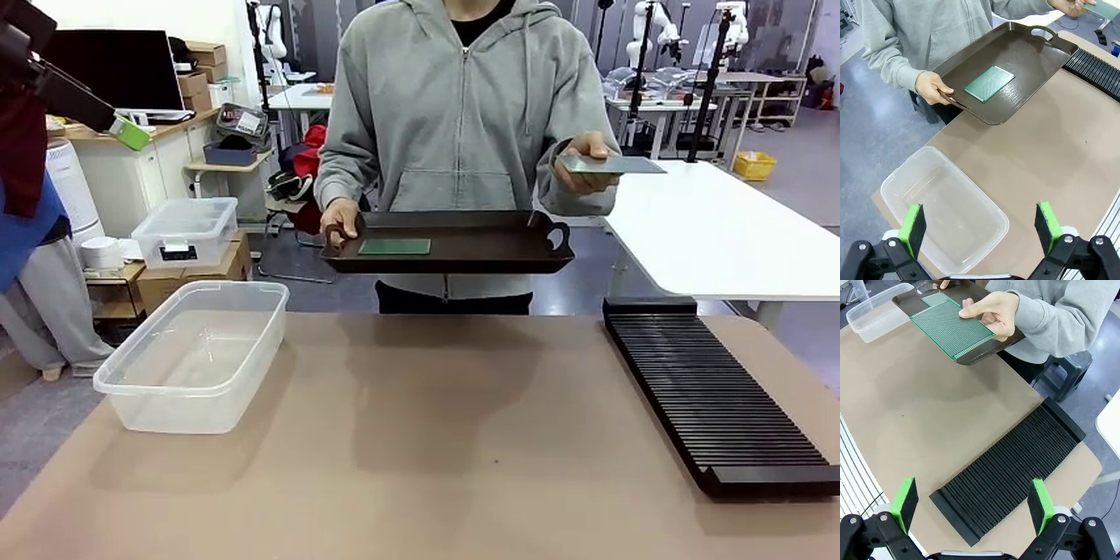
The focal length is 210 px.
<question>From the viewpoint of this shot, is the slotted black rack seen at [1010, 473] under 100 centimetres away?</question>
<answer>yes</answer>
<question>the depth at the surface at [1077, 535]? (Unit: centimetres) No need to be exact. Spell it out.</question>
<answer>nine centimetres</answer>
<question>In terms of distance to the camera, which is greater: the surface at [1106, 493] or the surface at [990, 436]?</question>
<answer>the surface at [1106, 493]</answer>
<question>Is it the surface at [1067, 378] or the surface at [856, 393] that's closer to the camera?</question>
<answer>the surface at [856, 393]</answer>
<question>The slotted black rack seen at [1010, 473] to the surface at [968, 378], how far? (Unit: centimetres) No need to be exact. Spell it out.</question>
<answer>thirty-five centimetres</answer>
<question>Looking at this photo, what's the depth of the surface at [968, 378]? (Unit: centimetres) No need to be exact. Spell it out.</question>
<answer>seventy-two centimetres</answer>
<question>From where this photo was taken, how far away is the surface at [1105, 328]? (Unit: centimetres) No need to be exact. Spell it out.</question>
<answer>two hundred twenty-two centimetres</answer>
